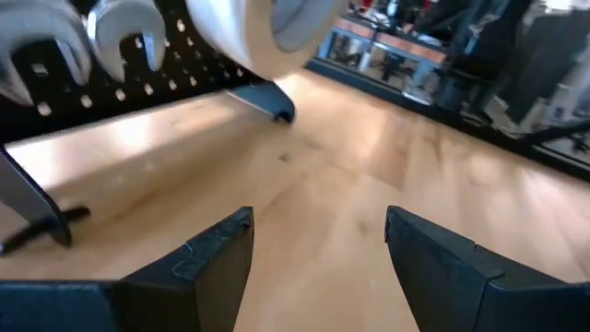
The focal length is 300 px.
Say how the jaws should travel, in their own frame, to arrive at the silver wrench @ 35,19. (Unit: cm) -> left by 14.0, up by 7.5 and forward by 6.6
